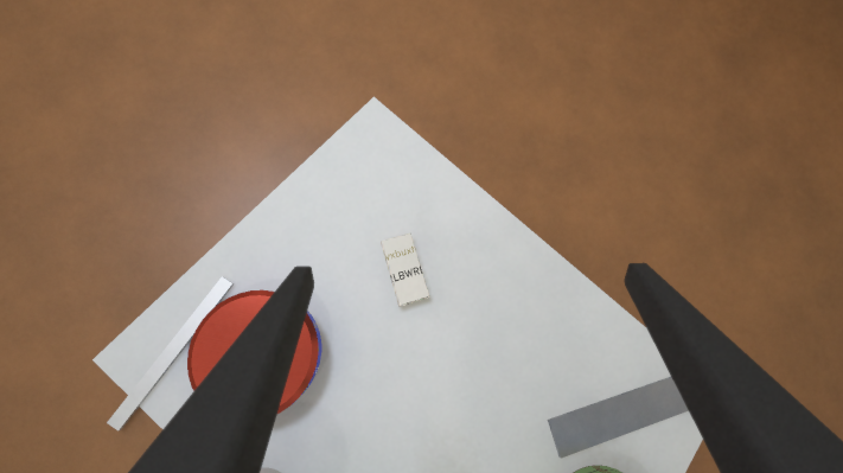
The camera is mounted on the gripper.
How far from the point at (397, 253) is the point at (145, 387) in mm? roughly 200 mm
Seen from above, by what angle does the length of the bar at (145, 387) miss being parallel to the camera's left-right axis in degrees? roughly 58°
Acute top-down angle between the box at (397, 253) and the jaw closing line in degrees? roughly 73°
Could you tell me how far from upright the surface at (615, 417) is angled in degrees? roughly 90°
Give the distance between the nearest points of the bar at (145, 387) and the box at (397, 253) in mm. roughly 117 mm
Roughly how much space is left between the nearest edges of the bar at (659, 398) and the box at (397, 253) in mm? roughly 131 mm
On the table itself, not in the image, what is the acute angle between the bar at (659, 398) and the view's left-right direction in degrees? roughly 15°
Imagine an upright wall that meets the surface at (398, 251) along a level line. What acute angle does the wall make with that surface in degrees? roughly 90°
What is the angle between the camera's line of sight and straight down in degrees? roughly 14°
